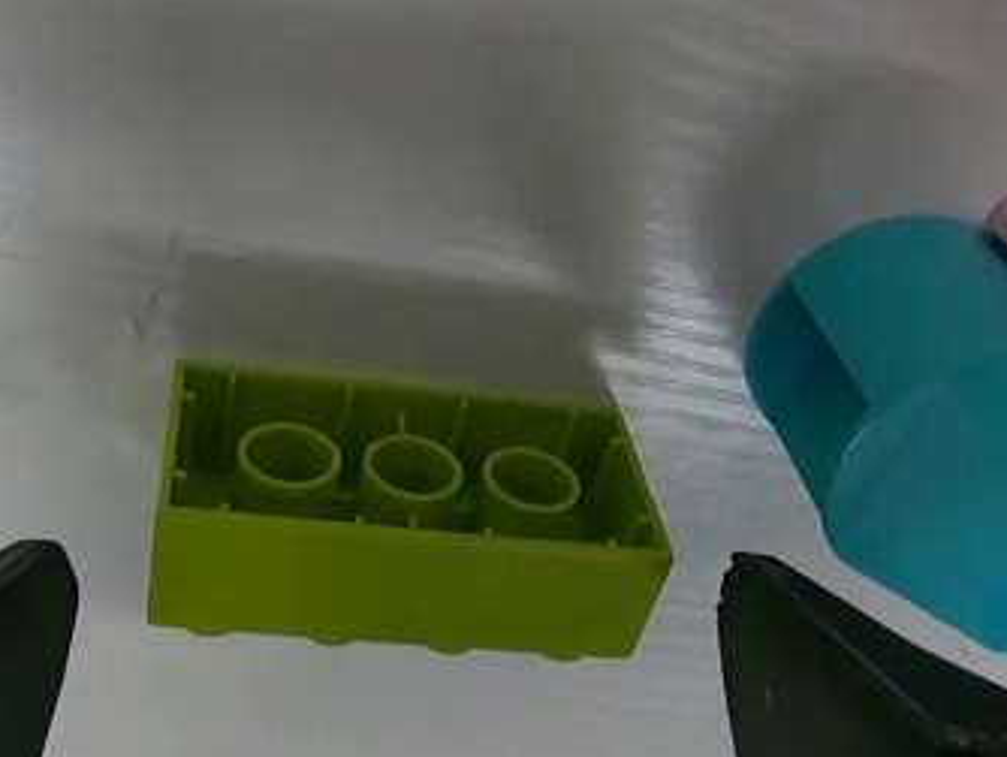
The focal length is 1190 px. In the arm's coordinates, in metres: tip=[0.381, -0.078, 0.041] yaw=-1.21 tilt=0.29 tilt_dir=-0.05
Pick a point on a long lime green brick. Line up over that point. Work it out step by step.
Long lime green brick: at (330, 508)
Spot straight below the gripper: (380, 574)
Offset right in the image ~ -0.006 m
Offset up in the image ~ 0.008 m
Image right, in the arm's axes = (cos(yaw), sin(yaw)) = (cos(-1.21), sin(-1.21)) = (0.353, -0.936)
Image up, in the arm's axes = (-sin(yaw), cos(yaw)) = (0.936, 0.353)
Move = offset right * image right + offset up * image up = -0.006 * (0.353, -0.936) + 0.008 * (0.936, 0.353) = (0.005, 0.008) m
New position = tip + move = (0.381, -0.078) + (0.005, 0.008) = (0.386, -0.070) m
Length of the move = sqrt(0.005**2 + 0.008**2) = 0.009 m
Already lined up (within 0.02 m)? 0.009 < 0.02, so yes
